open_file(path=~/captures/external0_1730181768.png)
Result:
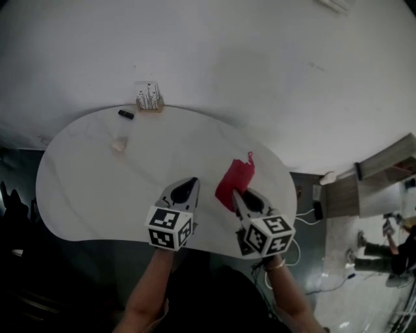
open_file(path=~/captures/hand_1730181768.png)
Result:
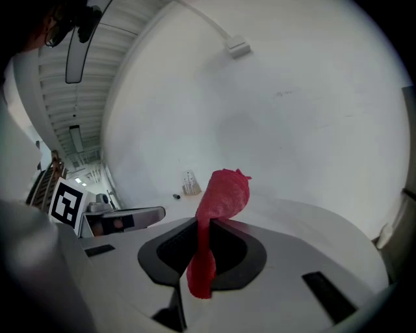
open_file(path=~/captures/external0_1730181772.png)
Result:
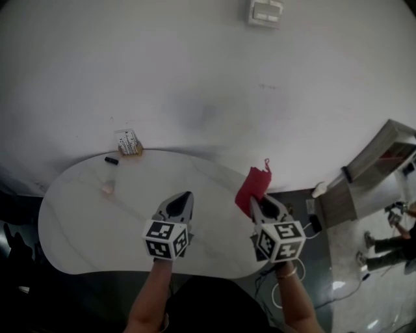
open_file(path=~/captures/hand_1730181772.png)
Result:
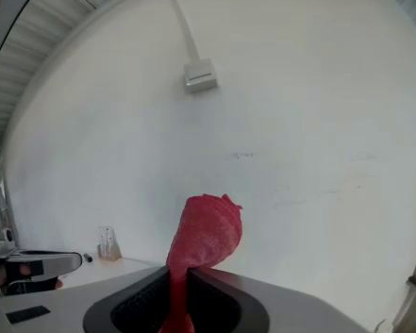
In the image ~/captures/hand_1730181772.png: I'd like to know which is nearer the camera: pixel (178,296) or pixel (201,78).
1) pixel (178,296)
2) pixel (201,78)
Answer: 1
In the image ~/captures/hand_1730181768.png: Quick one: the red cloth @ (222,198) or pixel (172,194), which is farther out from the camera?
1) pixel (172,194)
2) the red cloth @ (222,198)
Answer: 1
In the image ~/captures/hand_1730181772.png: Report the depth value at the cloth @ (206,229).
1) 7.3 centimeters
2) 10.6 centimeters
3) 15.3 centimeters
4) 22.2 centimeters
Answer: 2
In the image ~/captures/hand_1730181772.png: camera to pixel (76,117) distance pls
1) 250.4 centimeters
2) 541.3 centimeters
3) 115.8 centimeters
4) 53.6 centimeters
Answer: 4
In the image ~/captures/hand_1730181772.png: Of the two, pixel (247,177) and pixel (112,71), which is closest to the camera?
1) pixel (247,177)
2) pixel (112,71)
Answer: 1
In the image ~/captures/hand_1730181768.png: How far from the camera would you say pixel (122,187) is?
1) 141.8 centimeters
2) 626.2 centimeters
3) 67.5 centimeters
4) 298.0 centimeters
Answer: 1
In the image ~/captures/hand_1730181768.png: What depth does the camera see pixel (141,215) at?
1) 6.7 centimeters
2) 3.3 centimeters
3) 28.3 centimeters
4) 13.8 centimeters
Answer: 4
